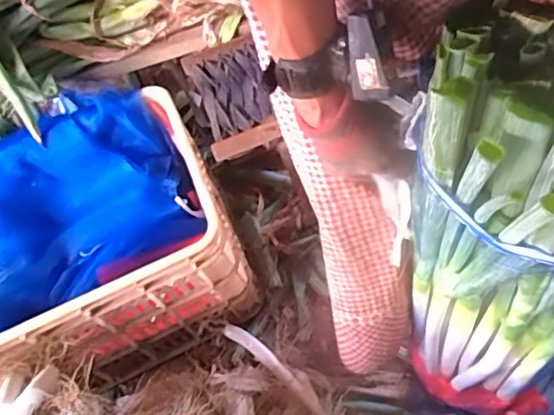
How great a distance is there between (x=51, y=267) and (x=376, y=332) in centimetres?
61.4

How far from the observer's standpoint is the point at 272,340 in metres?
1.025

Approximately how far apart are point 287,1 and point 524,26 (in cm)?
21.5

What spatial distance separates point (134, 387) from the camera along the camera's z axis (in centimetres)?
106.1

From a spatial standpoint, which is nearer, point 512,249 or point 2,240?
point 512,249

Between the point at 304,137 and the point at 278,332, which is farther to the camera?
the point at 278,332

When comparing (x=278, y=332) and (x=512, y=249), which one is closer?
(x=512, y=249)

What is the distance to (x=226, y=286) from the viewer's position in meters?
0.922

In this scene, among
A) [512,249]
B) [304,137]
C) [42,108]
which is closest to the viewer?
[512,249]

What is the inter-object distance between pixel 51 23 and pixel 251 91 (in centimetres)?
35.5

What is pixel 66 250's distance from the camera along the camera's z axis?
3.409 ft

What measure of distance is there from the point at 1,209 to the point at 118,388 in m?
0.381

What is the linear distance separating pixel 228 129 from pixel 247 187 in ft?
0.991

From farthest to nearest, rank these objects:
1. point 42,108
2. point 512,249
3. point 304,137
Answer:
point 42,108, point 304,137, point 512,249

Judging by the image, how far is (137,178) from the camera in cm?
104.0

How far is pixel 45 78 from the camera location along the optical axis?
39.98 inches

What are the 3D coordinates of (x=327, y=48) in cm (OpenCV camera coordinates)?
(3.9, -12.0, 40.1)

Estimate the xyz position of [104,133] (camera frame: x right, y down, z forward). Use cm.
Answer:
(-29.7, -13.3, 99.7)

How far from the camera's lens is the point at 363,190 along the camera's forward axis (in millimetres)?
578

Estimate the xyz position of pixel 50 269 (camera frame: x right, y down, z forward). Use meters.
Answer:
(-0.395, 0.106, 1.038)

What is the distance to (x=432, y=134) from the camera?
0.396 m

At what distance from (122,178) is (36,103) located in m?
0.186

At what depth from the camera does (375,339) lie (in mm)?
747
